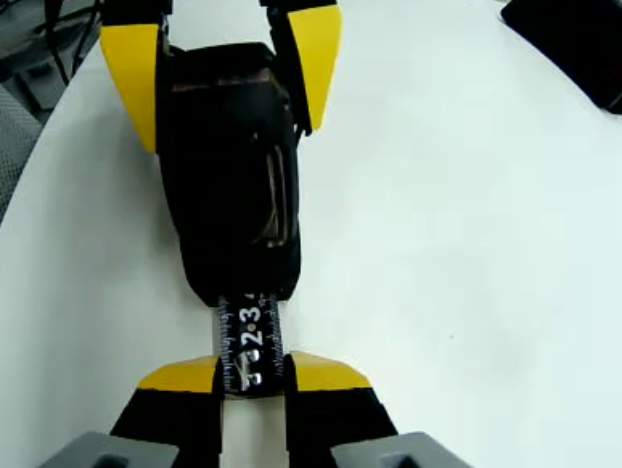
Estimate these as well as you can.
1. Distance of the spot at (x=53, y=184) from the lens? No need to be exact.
About 7 in.
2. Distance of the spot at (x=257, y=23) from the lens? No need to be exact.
About 12 in.
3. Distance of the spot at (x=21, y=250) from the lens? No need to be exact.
About 6 in.
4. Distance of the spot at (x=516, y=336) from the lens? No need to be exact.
About 6 in.
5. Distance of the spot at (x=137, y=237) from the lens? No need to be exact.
About 6 in.
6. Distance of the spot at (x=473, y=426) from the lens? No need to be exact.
About 5 in.
